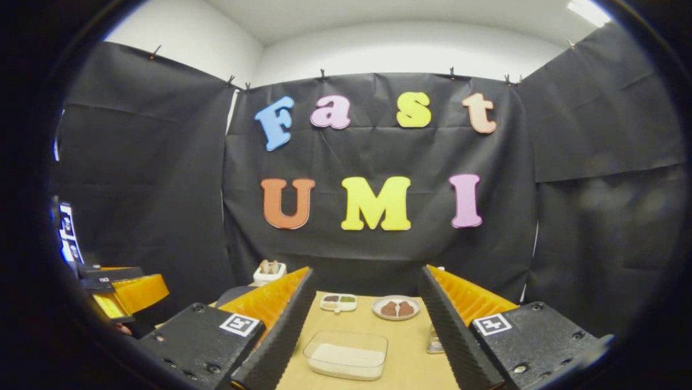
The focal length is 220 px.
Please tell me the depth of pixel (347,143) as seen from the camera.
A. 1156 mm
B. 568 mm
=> A
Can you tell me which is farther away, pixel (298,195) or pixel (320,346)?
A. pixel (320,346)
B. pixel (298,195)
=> B
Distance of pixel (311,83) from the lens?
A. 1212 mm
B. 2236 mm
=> A
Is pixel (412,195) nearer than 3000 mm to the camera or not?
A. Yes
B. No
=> A
